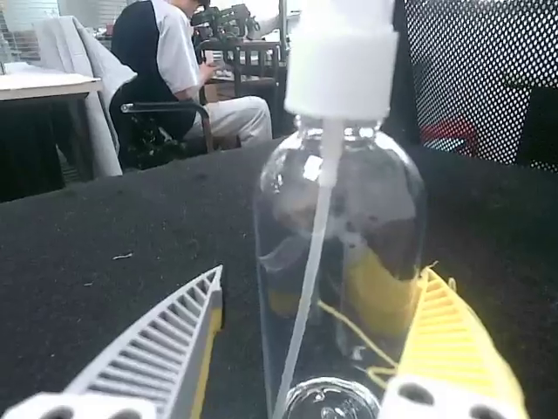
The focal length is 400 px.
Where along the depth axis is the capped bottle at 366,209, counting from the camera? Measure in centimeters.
Looks like 9.7 cm.
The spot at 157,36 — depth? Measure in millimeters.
It's about 1174 mm away.
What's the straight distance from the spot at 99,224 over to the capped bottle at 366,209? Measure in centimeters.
Estimated: 24.0 cm.
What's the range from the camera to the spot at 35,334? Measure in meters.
The camera is 0.185 m from the spot at 35,334.
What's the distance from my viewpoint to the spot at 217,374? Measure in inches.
About 6.5 in from the camera.
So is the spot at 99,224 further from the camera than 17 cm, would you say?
Yes.
